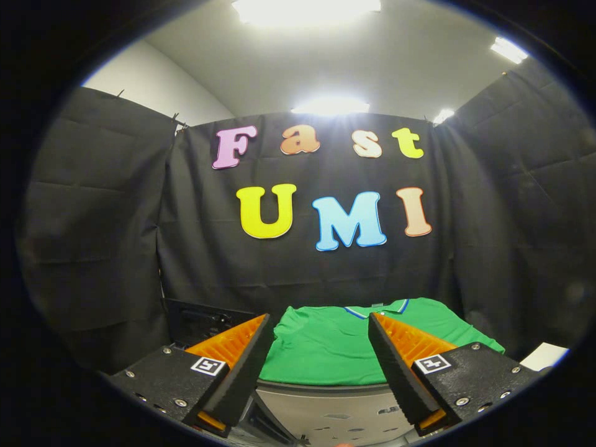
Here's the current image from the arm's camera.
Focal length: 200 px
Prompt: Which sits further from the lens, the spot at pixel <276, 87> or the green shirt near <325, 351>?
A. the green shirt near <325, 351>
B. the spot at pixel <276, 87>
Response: B.

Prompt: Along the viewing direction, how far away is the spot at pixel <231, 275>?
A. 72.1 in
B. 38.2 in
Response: B.

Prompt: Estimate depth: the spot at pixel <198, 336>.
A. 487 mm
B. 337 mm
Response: A.

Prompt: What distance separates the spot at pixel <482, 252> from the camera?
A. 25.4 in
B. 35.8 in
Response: A.

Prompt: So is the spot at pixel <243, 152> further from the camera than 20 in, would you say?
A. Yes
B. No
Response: A.

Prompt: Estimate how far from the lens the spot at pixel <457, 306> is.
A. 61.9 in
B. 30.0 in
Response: B.

